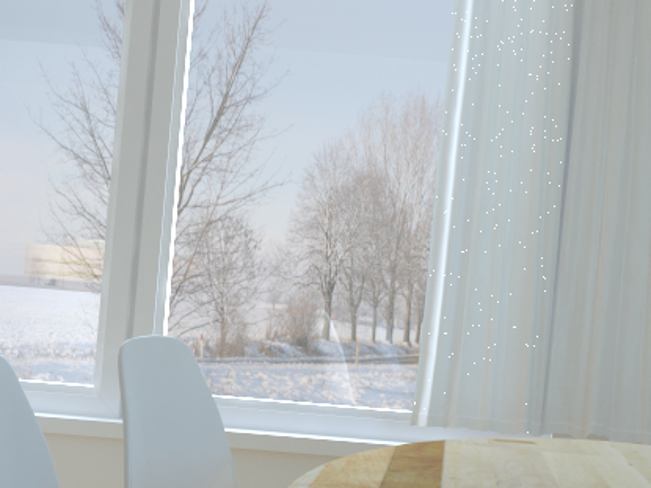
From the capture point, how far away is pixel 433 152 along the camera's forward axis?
14.6 ft

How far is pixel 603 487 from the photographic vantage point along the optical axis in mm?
2313

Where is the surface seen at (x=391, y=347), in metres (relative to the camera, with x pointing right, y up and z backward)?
(0.21, -0.33, -4.44)

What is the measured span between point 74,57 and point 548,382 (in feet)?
6.03

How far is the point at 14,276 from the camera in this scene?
4564mm

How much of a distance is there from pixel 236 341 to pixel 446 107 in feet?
3.29

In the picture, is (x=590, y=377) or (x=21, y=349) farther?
(x=21, y=349)

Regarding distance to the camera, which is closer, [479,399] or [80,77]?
[479,399]

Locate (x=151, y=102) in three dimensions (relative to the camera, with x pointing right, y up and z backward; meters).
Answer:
(-0.56, 0.46, -4.56)

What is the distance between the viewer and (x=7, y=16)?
459cm

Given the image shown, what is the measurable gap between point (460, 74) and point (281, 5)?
64 cm

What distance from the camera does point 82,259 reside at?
14.9ft

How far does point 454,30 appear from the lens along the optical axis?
4.34 meters

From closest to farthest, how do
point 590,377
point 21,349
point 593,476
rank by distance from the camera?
point 593,476, point 590,377, point 21,349

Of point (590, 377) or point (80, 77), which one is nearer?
point (590, 377)

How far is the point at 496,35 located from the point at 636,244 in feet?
2.54

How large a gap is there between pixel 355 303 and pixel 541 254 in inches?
25.1

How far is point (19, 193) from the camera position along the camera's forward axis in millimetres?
4570

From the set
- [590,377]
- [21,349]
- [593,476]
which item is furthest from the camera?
[21,349]

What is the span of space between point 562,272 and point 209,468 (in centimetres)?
168

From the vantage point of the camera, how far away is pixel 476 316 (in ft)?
13.8

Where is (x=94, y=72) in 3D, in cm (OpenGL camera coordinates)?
(-74, 55, -456)

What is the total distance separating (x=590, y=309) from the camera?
165 inches
